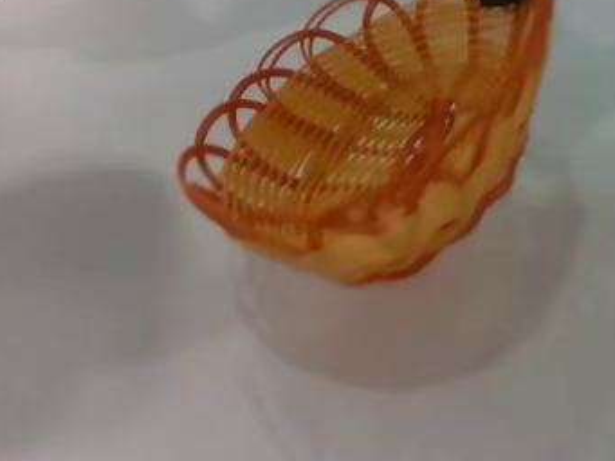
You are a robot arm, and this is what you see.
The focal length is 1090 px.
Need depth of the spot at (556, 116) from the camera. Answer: 20.7in.
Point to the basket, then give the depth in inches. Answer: (379, 139), 17.4in
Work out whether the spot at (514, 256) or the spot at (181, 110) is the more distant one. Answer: The spot at (181, 110).
